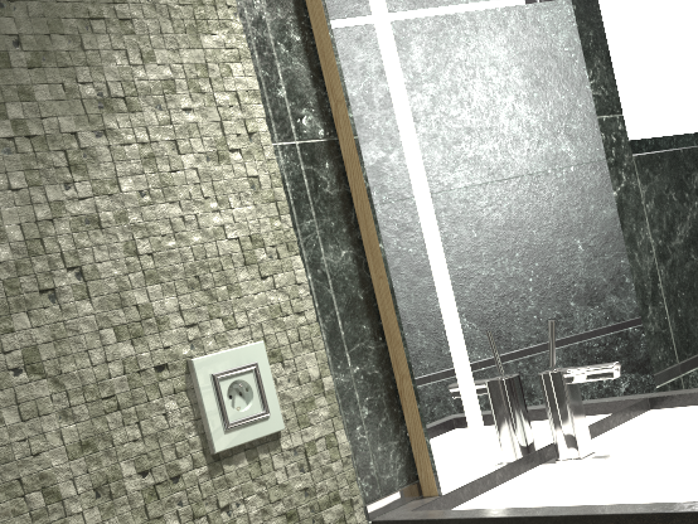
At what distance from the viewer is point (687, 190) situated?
97.5 inches

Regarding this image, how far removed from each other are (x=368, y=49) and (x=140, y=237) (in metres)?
0.51

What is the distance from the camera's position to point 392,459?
1.71 metres

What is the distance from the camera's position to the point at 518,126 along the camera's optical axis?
6.55 ft

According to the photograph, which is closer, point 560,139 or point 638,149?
point 560,139

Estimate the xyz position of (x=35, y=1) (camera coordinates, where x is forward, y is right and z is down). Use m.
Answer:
(1.44, -0.38, -0.32)

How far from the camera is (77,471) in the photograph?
4.46ft

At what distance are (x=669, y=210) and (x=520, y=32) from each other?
62 cm

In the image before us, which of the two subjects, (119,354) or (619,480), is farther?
(619,480)

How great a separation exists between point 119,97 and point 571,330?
93 centimetres

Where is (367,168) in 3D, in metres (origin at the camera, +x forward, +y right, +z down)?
(1.72, 0.03, -0.14)

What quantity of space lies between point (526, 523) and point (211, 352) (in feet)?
1.58

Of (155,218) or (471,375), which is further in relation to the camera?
(471,375)

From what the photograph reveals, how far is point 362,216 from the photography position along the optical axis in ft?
5.69

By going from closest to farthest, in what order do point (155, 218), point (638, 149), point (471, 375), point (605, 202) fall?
point (155, 218) < point (471, 375) < point (605, 202) < point (638, 149)

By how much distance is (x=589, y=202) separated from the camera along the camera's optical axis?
2112 millimetres

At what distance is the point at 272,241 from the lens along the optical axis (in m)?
1.62

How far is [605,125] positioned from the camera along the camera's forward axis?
228 centimetres

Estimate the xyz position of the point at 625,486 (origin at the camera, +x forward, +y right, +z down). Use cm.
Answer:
(183, 47, 39)

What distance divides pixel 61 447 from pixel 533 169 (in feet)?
3.35

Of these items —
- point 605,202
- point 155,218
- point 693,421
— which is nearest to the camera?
point 155,218

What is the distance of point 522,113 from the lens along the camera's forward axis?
201cm

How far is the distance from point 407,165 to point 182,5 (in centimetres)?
42
